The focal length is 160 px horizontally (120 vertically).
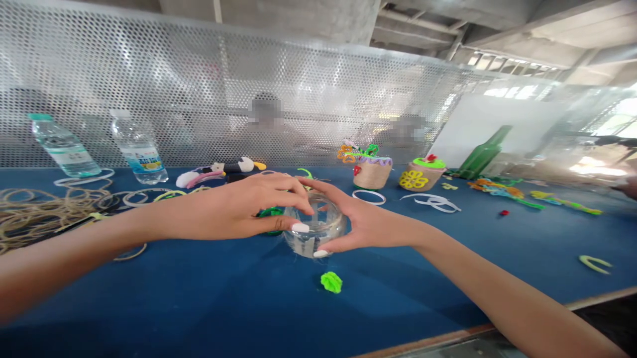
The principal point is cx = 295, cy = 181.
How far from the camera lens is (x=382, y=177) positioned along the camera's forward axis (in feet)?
1.478

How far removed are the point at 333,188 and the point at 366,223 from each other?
5.9 cm

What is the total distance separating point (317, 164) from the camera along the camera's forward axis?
69.5 centimetres

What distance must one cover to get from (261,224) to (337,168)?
1.928 ft

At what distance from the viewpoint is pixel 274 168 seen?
0.624m

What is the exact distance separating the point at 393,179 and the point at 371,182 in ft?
0.638

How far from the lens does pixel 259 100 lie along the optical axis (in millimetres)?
1129

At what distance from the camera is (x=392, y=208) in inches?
15.78

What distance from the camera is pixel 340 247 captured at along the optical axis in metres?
0.170

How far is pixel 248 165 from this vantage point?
57.1cm

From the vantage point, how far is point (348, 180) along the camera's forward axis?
56.4cm

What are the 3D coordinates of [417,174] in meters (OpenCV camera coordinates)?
(0.361, -0.026, 0.469)

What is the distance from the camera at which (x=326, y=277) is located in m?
0.200

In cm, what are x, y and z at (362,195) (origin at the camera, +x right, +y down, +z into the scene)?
(19.2, 5.2, 45.4)

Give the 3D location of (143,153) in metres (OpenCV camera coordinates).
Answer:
(-0.380, -0.094, 0.394)
